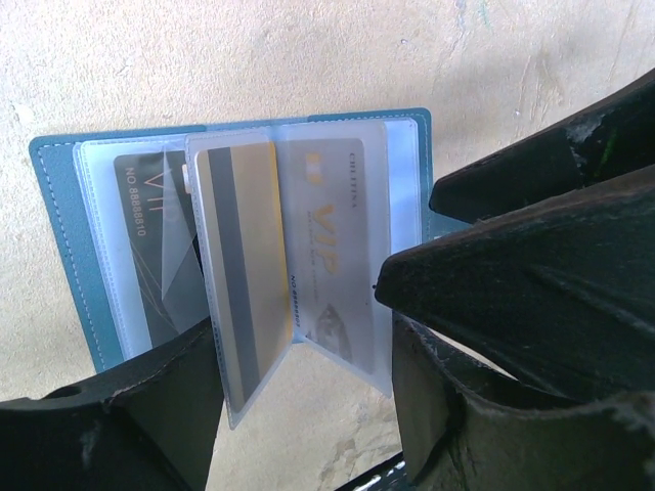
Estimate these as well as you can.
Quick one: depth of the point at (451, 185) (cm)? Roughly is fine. 15 cm.
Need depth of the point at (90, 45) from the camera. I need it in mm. 136 mm.
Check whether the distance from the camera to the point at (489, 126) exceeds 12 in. No.
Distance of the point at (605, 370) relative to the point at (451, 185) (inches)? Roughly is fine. 3 in.
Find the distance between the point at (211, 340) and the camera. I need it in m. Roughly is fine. 0.11 m.
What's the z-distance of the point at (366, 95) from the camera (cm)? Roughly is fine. 18 cm.
